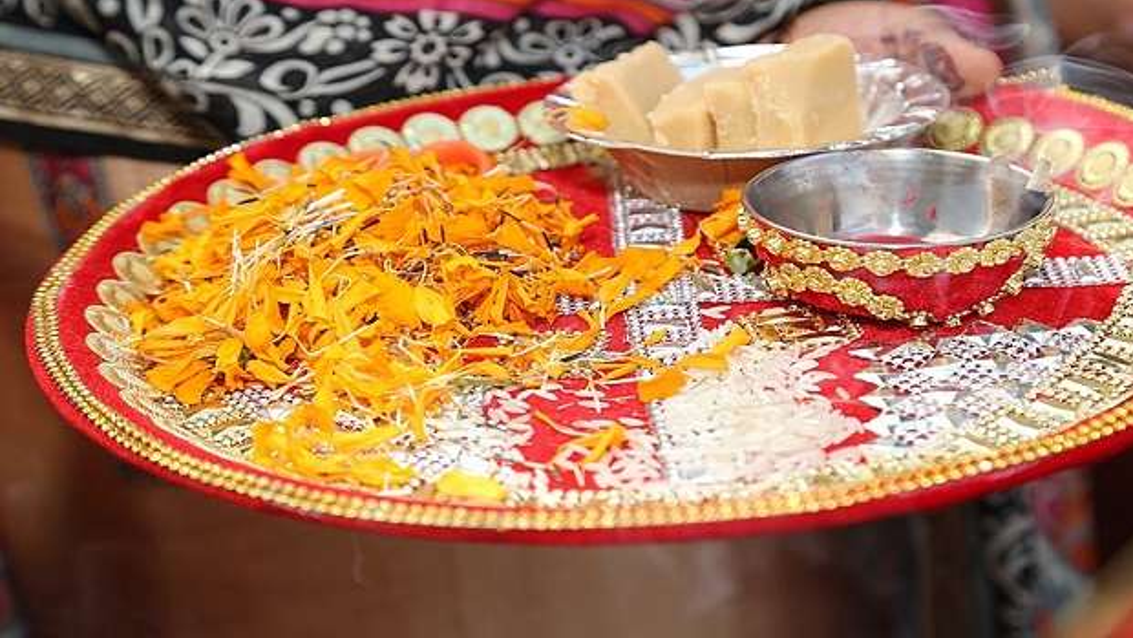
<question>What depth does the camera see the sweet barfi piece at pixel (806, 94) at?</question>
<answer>56.1 cm</answer>
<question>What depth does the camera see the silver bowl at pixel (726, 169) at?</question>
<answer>56.9 cm</answer>
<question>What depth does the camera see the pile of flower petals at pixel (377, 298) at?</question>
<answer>50.9 cm</answer>
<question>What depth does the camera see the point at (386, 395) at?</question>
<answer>48.5 cm</answer>
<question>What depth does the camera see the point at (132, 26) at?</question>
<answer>65.5 cm</answer>
